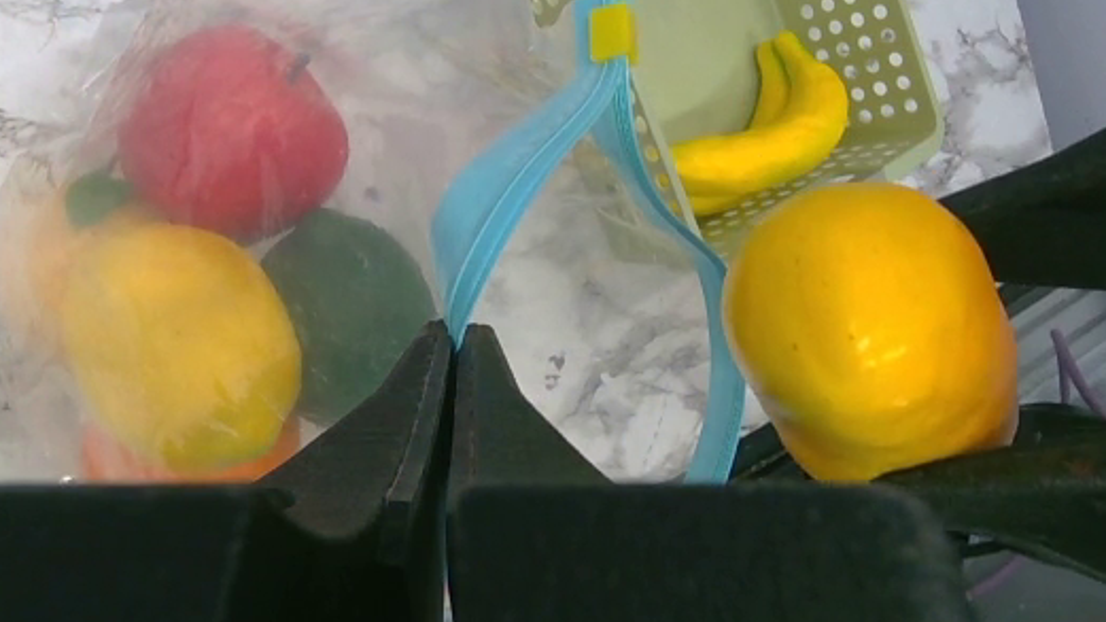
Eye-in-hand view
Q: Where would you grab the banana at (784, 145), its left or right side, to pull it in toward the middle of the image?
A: Left.
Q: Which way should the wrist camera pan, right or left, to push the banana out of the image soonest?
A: Left.
